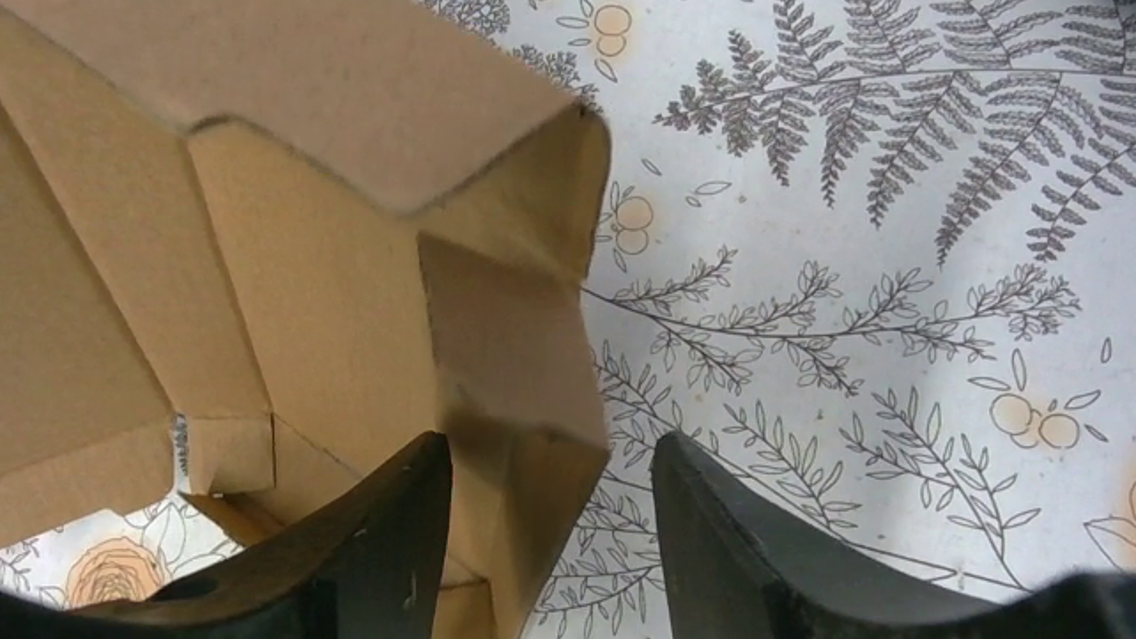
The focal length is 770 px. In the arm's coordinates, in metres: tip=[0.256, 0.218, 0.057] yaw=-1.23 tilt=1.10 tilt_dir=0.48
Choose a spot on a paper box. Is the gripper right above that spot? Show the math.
Paper box: at (85, 266)
Where the gripper would land: (605, 466)
Offset right in the image ≈ -0.084 m
Offset up in the image ≈ 0.034 m
Image right, in the arm's axes = (cos(yaw), sin(yaw)) = (cos(-1.23), sin(-1.23)) = (0.334, -0.942)
Image up, in the arm's axes = (-sin(yaw), cos(yaw)) = (0.942, 0.334)
Move = offset right * image right + offset up * image up = -0.084 * (0.334, -0.942) + 0.034 * (0.942, 0.334) = (0.004, 0.090) m
Goal = tip + move = (0.256, 0.218) + (0.004, 0.090) = (0.260, 0.308) m
Distance to move = sqrt(0.004^2 + 0.090^2) = 0.090 m
Lined up (within 0.02 m)? 0.090 >= 0.02, so no
